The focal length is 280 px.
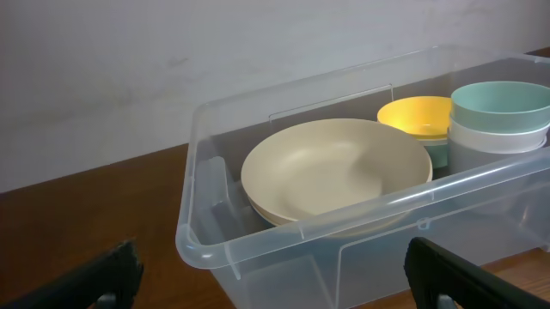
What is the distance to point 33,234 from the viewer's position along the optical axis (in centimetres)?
43.2

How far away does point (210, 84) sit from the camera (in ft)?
1.901

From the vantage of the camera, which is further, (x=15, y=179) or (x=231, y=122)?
(x=15, y=179)

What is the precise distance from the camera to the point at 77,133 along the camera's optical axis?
22.53 inches

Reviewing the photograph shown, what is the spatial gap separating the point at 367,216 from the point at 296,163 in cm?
22.5

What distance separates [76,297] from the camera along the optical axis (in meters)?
0.065

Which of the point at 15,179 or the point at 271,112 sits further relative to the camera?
the point at 15,179

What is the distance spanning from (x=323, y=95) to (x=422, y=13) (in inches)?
14.98

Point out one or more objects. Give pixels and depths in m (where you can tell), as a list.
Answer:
- container (207,245)
- cream bowl (335,172): 0.368 m

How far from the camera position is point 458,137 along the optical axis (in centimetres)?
27.1

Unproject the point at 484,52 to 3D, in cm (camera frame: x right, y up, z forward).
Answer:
(27.2, 13.4, 36.0)

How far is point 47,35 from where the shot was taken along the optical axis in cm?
48.8

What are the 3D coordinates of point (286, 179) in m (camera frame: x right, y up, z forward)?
(0.014, -0.032, 0.363)

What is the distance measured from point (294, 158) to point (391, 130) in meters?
0.129

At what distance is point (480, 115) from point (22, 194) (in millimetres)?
772

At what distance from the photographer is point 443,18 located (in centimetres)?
61.0

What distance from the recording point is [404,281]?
0.233m

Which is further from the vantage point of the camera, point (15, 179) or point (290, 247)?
point (15, 179)
